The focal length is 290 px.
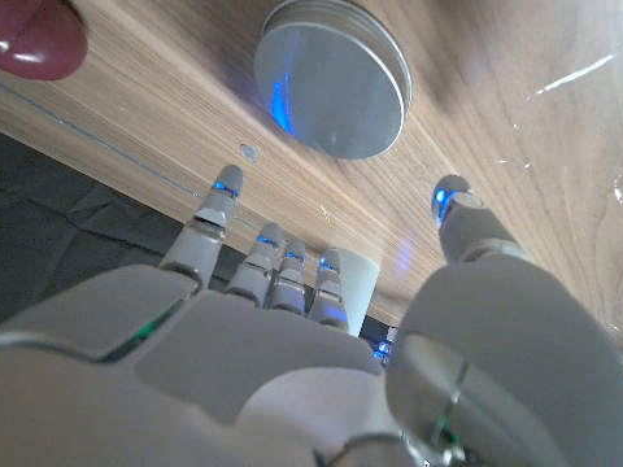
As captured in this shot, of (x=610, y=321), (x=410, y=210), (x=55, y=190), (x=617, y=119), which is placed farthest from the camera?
(x=55, y=190)

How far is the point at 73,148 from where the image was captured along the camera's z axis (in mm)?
461

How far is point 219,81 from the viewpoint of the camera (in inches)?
7.71

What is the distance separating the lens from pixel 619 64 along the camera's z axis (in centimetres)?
9.6

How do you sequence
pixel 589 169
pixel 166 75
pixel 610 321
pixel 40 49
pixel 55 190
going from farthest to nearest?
pixel 55 190
pixel 610 321
pixel 166 75
pixel 40 49
pixel 589 169

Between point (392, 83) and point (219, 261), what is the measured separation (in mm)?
739

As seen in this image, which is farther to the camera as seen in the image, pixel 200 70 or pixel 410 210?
pixel 410 210

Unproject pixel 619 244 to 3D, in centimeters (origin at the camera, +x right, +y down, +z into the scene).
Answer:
(21.4, 0.7, 17.8)

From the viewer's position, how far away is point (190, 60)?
19.1cm

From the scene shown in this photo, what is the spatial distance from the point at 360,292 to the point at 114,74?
33.7cm

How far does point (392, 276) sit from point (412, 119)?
327 mm

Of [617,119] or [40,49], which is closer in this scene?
[617,119]

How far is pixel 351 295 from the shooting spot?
1.329 ft

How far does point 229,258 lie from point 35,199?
0.387 meters

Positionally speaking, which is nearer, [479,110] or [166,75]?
[479,110]

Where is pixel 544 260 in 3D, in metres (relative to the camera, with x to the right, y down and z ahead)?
(0.205, 0.022, 0.232)

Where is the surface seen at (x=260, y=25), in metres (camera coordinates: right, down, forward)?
(-0.024, -0.094, 0.147)

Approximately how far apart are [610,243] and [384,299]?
18.81 inches

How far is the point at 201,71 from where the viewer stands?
195 mm

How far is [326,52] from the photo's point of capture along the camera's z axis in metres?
0.129

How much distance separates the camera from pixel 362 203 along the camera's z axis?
26.8 cm

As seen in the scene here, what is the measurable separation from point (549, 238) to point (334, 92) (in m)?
0.192

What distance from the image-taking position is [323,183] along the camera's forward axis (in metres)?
0.265
